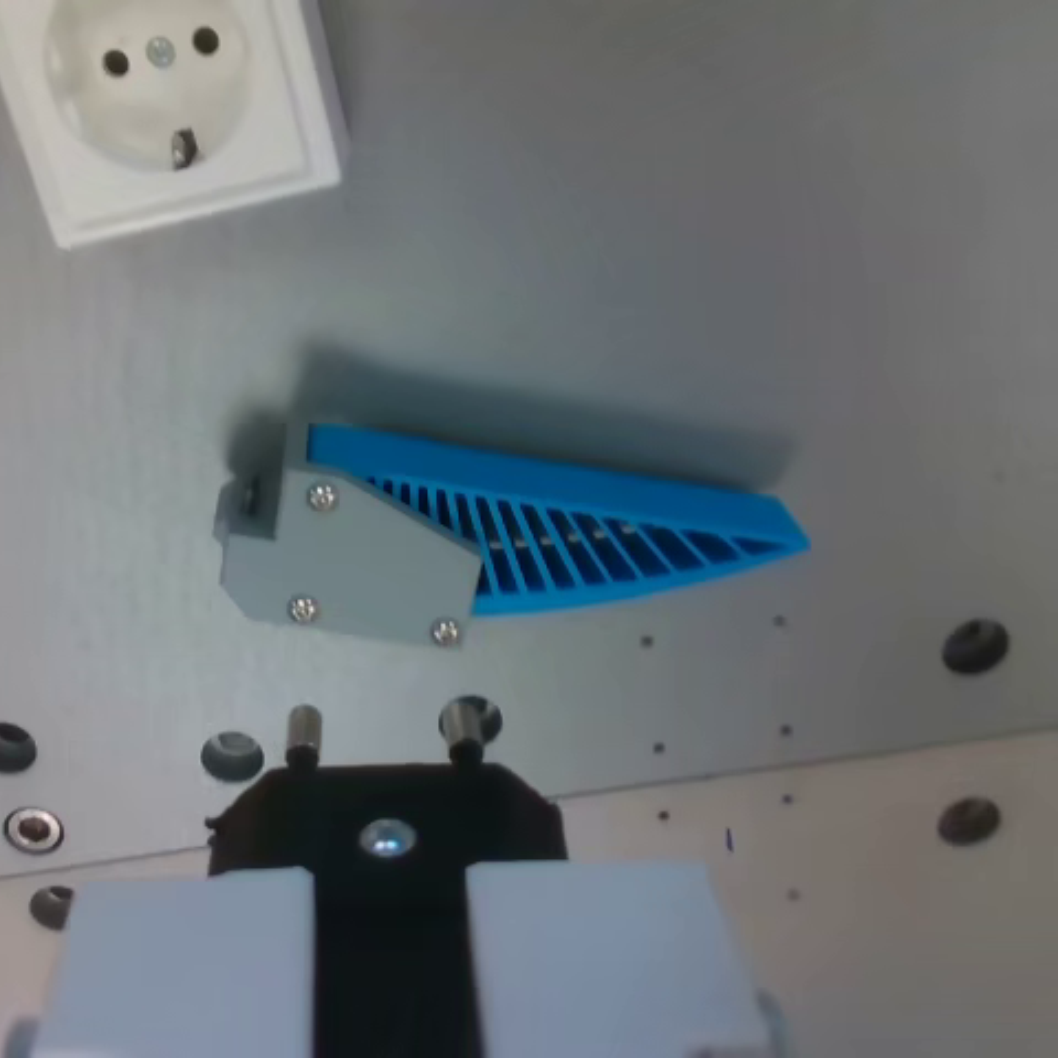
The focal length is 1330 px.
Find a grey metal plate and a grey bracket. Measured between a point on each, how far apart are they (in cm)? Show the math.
Grey metal plate: pixel (737, 243), depth ≈ 32.6 cm
Grey bracket: pixel (340, 560), depth ≈ 31.8 cm
Difference in the image plane ≈ 12.3 cm
Depth difference = 32.6 − 31.8 = 0.8 cm
Total distance = √(difference in the image plane² + depth difference²) = √(12.3² + 0.8²) = 12.3 cm
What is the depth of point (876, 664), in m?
0.379
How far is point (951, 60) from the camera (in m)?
0.307
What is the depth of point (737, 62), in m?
0.307
